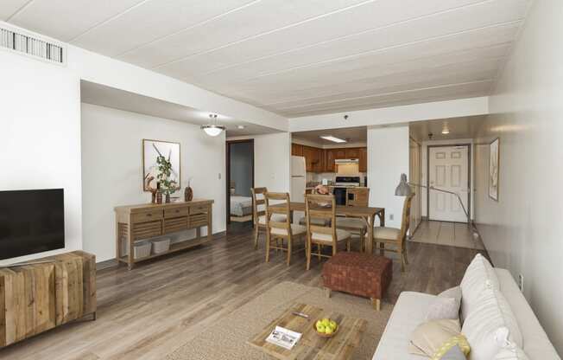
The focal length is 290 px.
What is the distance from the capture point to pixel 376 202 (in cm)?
607

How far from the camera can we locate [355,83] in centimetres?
393

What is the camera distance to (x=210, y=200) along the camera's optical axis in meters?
5.18

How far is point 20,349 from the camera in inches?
86.4

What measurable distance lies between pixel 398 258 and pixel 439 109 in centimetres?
251

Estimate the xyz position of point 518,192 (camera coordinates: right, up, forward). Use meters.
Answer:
(2.03, -0.11, 2.53)

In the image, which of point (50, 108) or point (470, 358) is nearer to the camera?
point (470, 358)

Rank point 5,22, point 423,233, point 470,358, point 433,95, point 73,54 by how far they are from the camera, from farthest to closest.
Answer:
point 423,233, point 433,95, point 73,54, point 5,22, point 470,358

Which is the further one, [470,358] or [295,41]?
[295,41]

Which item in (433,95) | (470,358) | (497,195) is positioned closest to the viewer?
(470,358)

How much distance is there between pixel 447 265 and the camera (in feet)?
13.5

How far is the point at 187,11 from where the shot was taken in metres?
2.25

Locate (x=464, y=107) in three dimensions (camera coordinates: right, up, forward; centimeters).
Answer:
(289, 114, 466)

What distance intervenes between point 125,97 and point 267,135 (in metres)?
3.55

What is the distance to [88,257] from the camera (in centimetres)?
256

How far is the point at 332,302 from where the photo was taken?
117 inches

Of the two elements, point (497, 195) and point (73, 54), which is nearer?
point (73, 54)

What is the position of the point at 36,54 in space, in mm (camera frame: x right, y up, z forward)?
(-2146, 1094, 2582)

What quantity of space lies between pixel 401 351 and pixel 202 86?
379cm

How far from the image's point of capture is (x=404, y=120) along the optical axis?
5145 millimetres

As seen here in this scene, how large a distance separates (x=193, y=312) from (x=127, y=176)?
100 inches

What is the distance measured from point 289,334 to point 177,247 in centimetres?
339

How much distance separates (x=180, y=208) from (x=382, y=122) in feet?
12.5
